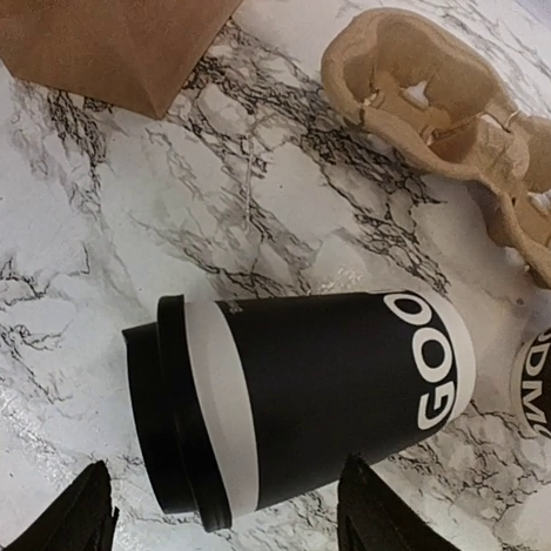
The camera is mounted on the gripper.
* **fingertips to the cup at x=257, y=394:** 3 centimetres
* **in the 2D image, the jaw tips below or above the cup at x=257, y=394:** below
